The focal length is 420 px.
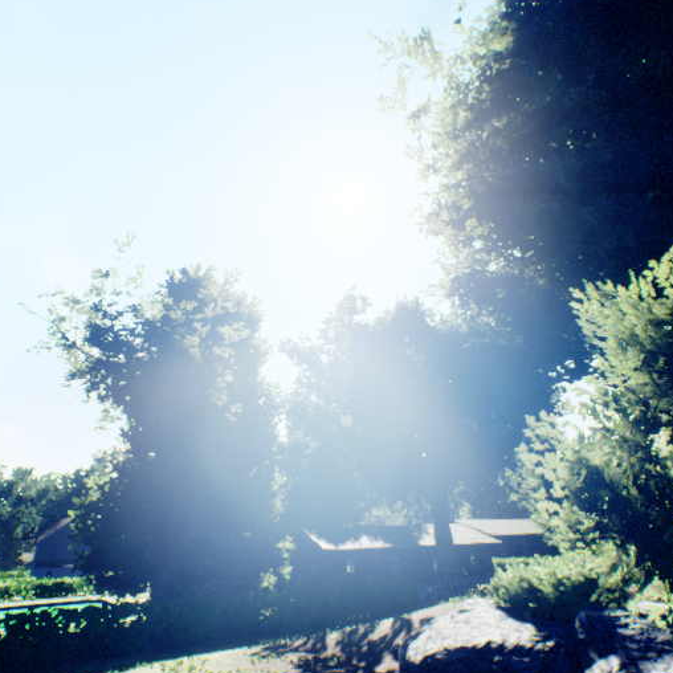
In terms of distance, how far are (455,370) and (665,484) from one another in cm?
3485

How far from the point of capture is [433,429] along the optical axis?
131 feet

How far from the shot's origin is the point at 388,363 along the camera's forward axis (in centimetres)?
4084

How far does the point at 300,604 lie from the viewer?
21819 mm

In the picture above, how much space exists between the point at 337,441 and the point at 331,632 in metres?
29.2

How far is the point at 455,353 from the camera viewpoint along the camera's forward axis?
3642 centimetres

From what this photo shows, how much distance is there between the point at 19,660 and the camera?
15.1 m

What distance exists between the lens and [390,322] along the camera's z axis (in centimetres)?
4020

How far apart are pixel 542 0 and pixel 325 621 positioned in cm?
2988

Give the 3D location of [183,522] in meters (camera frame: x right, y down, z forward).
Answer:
(-8.52, 10.29, 23.25)

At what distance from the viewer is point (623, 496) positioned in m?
3.74

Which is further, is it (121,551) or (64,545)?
(64,545)

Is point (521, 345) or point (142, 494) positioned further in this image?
point (521, 345)

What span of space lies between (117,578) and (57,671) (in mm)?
9131

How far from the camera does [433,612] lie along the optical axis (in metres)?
12.2

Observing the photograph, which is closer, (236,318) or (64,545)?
(236,318)

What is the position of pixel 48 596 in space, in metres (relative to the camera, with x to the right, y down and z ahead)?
(-32.70, 29.45, 47.12)

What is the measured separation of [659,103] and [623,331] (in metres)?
21.9

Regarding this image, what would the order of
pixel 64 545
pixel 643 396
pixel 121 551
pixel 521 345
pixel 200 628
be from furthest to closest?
pixel 64 545, pixel 521 345, pixel 121 551, pixel 200 628, pixel 643 396

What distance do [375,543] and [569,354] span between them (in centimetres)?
2789

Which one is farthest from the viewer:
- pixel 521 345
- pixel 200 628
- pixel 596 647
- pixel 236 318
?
pixel 236 318

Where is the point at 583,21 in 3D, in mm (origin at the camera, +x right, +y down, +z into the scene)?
(9117, -11672, 15933)

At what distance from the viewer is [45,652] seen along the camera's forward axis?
51.0 feet
